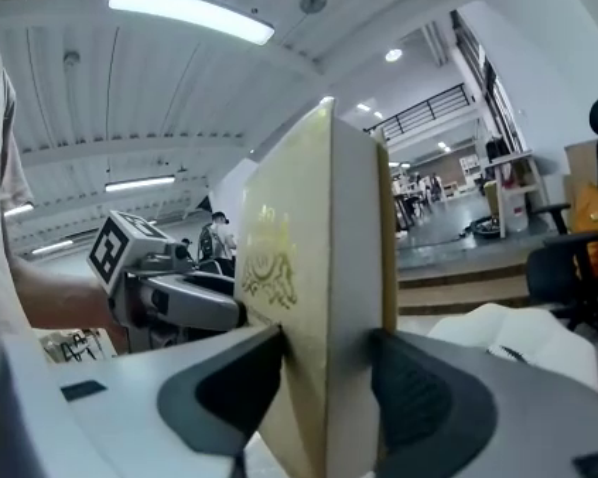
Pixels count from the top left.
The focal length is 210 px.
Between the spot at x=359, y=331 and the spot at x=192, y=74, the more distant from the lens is the spot at x=192, y=74.
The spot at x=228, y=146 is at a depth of 3.46 m.
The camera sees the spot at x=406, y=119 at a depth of 5.63 m.
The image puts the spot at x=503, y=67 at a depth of 1.29 m.
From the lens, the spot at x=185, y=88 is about 1.97 m away.
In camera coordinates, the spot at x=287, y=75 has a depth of 2.28 m.
